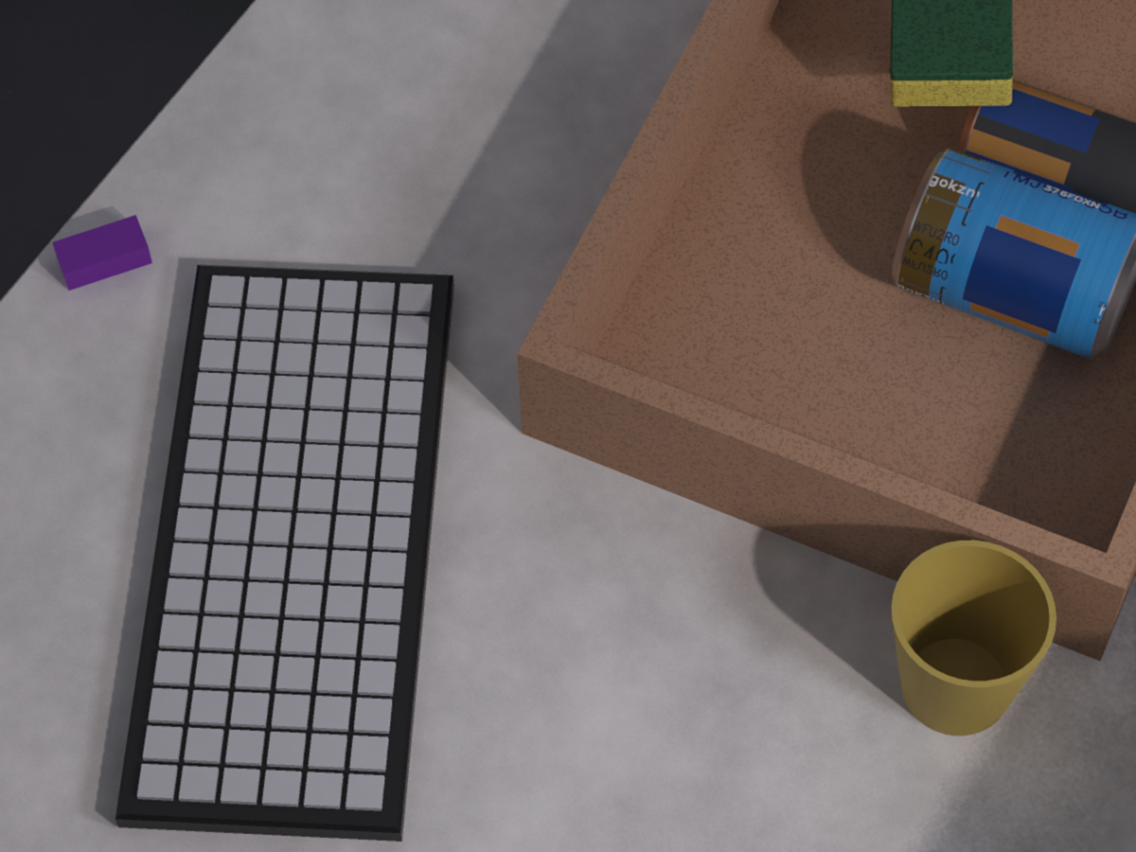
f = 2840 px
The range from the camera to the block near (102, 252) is 4.7 feet.
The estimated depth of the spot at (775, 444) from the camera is 4.3 feet.
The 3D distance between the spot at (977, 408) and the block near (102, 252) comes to 1.5 feet.
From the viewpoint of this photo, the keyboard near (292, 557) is 4.4 feet away.
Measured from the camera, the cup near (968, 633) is 4.4 feet away.
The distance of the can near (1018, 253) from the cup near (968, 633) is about 0.6 feet.
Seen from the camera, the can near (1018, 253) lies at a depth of 4.5 feet.
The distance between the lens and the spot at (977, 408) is 4.6 feet.
